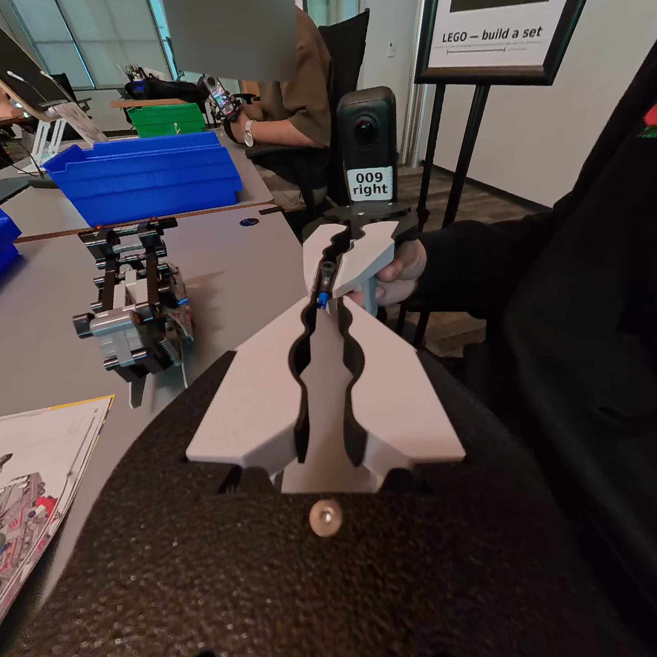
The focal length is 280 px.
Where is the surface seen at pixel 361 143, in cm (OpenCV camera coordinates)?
(2.8, -15.2, 22.7)

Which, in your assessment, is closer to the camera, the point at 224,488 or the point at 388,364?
the point at 224,488

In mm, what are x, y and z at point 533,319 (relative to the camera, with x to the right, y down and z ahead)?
(163, -7, 218)

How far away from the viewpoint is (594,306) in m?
0.185

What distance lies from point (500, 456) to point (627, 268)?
196 millimetres

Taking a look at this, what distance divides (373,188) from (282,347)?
0.709 feet

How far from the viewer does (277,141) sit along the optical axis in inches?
34.90

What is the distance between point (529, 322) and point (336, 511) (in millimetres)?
236

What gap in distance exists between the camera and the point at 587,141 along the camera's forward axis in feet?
6.248

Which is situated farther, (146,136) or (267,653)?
(146,136)

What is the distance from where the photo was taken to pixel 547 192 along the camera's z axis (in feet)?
7.334

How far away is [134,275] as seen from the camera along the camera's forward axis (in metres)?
0.235

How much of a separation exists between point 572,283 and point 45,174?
1.152 metres

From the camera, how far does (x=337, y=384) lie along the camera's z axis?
23.6 centimetres

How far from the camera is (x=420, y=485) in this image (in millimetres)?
61

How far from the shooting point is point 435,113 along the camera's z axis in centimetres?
73.4

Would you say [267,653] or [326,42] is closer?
[267,653]
